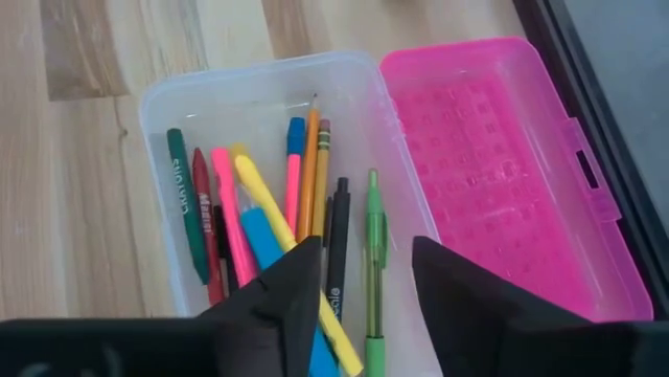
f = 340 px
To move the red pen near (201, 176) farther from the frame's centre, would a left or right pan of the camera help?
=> Right
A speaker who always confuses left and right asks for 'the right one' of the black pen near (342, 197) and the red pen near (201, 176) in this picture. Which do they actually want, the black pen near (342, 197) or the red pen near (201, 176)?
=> The red pen
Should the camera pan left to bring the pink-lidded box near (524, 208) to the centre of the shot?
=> No
